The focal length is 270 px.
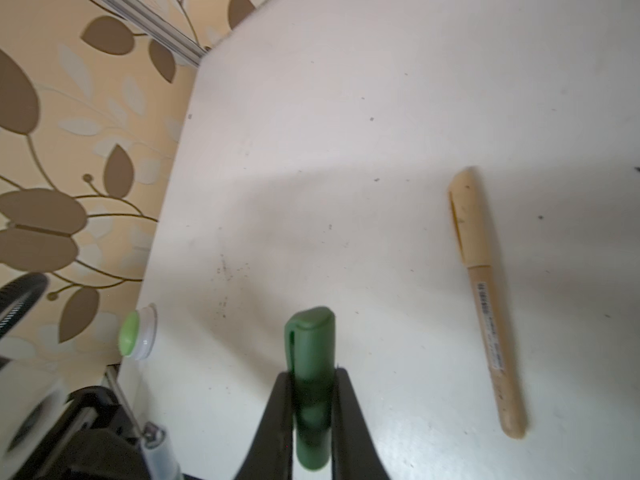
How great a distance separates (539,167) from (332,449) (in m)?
0.177

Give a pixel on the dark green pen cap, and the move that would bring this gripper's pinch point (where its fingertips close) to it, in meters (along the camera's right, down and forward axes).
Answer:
(309, 353), offset (0.001, -0.017, -0.016)

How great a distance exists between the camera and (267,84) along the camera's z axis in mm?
390

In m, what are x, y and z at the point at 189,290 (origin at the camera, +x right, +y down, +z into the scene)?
(-0.205, 0.073, 0.417)

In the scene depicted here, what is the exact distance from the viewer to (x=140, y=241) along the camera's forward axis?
627 mm

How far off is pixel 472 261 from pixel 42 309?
0.735 meters

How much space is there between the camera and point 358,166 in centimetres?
24.6

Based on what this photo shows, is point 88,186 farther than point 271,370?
Yes

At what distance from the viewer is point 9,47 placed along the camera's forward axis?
0.450 m

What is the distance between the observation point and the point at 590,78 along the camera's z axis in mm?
152

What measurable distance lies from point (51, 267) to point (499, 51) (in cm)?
75.5

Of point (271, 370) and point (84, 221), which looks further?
point (84, 221)

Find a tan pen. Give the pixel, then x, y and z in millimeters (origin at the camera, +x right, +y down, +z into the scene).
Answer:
(487, 299), at (93, 31, 155)

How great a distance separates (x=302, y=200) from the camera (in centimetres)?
28.5

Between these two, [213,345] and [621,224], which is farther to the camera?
[213,345]

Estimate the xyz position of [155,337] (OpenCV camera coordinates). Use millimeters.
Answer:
(-289, 160, 467)

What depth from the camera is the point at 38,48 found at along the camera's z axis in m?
0.475

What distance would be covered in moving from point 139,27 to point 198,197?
44.4 centimetres

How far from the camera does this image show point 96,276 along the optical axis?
57.1 centimetres
